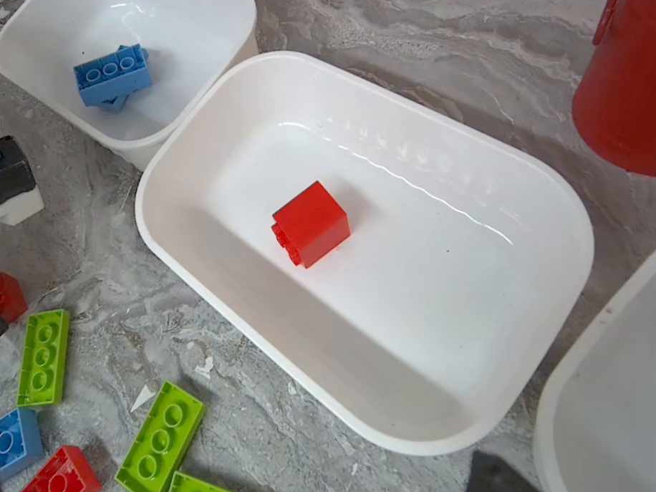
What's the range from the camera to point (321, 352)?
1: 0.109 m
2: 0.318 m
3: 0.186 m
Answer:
2
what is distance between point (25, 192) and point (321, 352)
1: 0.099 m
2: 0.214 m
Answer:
2
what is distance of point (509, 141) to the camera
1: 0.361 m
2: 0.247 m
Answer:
1
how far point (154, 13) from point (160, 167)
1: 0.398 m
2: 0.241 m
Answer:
2
